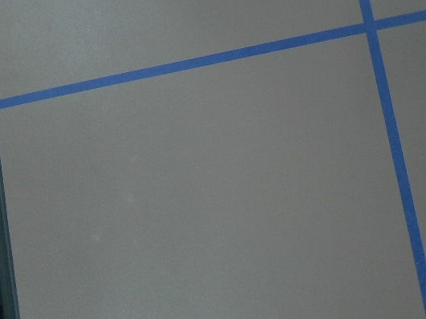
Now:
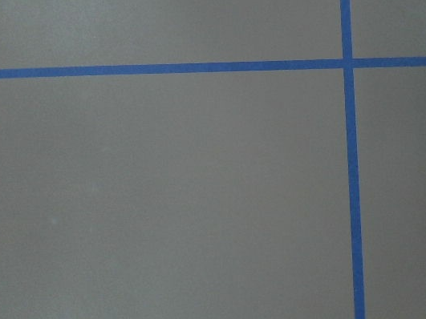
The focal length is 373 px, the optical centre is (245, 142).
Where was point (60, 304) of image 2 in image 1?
[117, 318]
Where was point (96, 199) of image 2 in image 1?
[135, 209]
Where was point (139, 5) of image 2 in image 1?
[144, 5]
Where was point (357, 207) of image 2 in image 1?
[404, 176]
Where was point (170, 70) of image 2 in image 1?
[186, 66]
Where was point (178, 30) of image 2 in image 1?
[187, 24]
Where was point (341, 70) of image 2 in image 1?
[364, 35]
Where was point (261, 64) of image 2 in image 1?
[278, 44]
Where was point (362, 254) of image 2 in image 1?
[417, 224]
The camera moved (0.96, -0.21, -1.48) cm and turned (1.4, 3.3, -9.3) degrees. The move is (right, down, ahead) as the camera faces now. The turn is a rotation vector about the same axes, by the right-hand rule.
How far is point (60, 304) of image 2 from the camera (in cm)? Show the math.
Same point in image 1: (117, 318)
Lens distortion: small
With the camera's turn undone = (117, 318) rotated by (-1.4, -3.3, 9.3) degrees = (62, 308)
Disparity in y = 308 - 304 = 4 px, too small to triangulate
Estimated depth ~ 37.0 cm
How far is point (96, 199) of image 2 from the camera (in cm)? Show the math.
Same point in image 1: (135, 209)
Lens distortion: small
With the camera's turn undone = (135, 209) rotated by (-1.4, -3.3, 9.3) degrees = (100, 199)
Disparity in x = 100 - 96 = 4 px, too small to triangulate
Estimated depth ~ 37.9 cm
